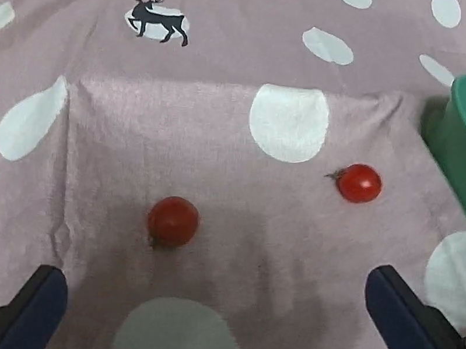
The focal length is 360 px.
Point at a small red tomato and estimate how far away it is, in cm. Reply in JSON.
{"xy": [172, 218], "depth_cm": 18.7}
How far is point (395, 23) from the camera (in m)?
0.498
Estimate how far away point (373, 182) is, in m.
0.238
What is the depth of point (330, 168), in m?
0.266
